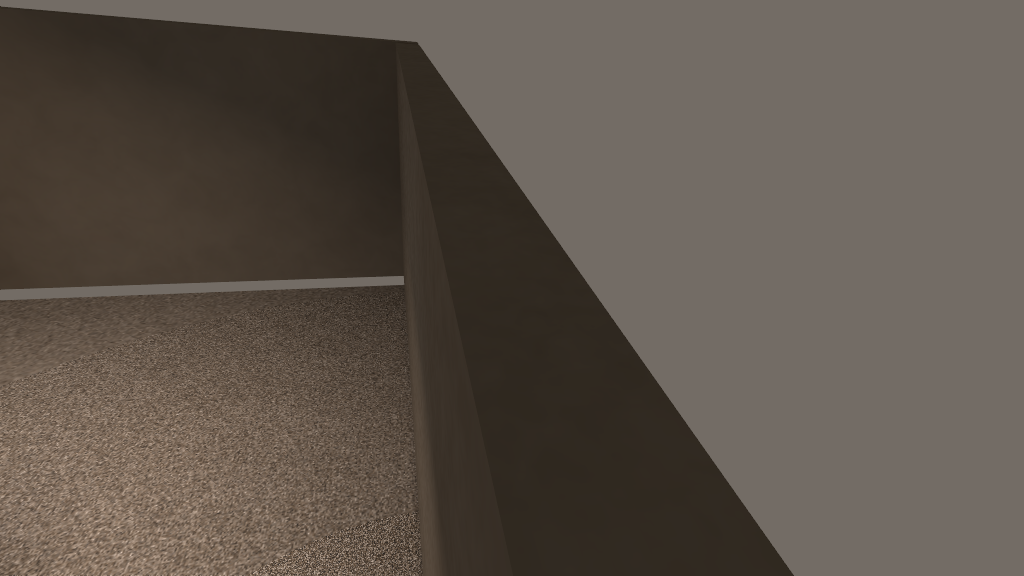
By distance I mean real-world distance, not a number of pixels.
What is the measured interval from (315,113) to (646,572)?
472.1cm

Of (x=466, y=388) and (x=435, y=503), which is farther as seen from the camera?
(x=435, y=503)

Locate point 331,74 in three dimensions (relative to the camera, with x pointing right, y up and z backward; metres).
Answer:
(-1.612, 1.906, -4.113)

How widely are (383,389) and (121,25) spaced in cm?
352.6

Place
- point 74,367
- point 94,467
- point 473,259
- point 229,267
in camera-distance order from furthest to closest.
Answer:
point 229,267 > point 74,367 > point 94,467 > point 473,259

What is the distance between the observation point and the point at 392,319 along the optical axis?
180.48 inches

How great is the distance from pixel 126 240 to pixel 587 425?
555.2 cm

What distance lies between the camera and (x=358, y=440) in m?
3.303

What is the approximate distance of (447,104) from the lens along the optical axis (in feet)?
5.792

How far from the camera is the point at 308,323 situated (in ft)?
14.458

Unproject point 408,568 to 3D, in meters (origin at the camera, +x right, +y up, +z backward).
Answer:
(-0.582, -1.577, -2.591)

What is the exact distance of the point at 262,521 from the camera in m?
2.742

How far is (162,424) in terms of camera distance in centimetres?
326.8

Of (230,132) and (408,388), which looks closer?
(408,388)

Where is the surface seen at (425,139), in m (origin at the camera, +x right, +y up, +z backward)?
(-0.242, 0.415, -1.287)

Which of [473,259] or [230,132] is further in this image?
[230,132]

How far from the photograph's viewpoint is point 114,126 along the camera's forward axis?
155.51 inches

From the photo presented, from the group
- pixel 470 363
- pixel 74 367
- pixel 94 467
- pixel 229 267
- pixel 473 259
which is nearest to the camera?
pixel 470 363

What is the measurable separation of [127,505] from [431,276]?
308.4cm

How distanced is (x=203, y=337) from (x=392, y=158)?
238.3 centimetres

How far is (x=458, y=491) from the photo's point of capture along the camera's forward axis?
0.624m

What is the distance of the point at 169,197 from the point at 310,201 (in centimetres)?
123.1

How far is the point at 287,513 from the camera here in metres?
2.798
